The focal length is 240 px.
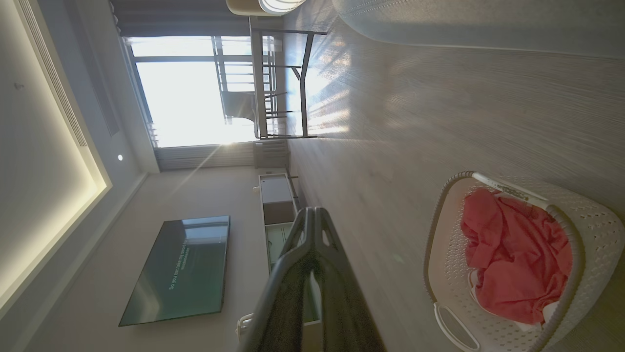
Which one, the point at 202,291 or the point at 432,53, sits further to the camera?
the point at 202,291

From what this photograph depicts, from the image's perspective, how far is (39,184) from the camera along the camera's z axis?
2181mm

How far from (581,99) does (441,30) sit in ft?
0.953

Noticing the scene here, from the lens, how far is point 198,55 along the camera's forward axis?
361.0cm

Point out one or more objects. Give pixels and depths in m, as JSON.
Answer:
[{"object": "low cabinet", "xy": [276, 200], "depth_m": 2.556}, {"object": "black metal-framed table", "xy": [259, 85], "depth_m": 1.659}, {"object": "television", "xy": [181, 268], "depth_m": 2.435}, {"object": "basket", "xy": [442, 230], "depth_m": 0.467}]

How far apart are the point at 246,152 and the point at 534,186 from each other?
4.158 m

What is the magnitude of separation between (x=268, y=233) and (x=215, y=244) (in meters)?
0.882

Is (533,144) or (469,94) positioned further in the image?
(469,94)

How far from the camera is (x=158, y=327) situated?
1.996 m

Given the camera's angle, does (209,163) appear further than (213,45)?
Yes

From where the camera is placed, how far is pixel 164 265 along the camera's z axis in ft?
8.084

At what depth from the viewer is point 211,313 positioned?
2078mm

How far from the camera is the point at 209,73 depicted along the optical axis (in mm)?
3757

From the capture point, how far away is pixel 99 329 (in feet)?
6.414

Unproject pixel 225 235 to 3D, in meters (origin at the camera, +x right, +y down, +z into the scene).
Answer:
(-1.006, 0.720, 2.819)

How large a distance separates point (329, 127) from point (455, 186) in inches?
49.74

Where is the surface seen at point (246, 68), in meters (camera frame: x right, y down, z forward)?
(-1.044, -1.720, 3.869)

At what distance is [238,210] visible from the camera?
3.249 meters
